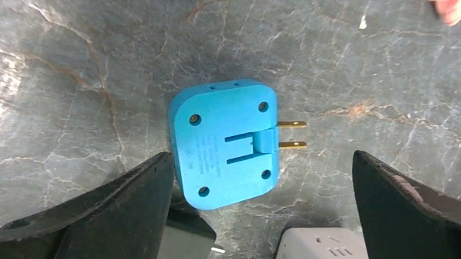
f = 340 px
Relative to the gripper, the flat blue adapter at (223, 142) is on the left.
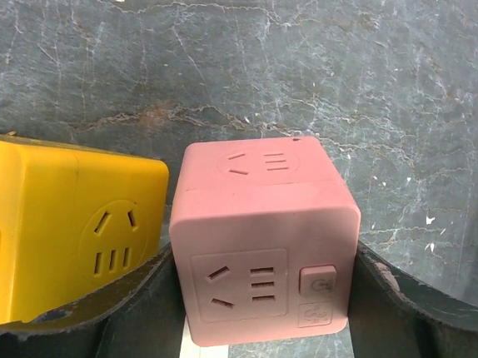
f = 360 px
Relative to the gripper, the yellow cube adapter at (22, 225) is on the left.
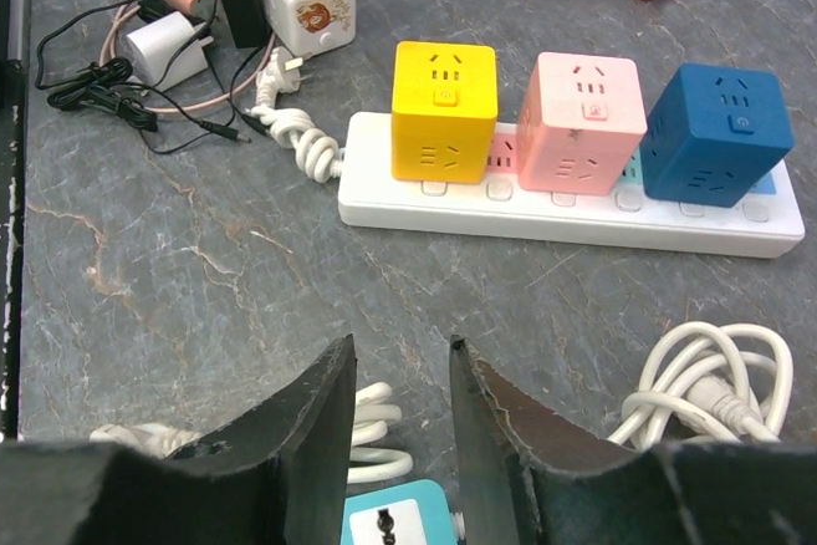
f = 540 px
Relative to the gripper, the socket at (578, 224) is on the right.
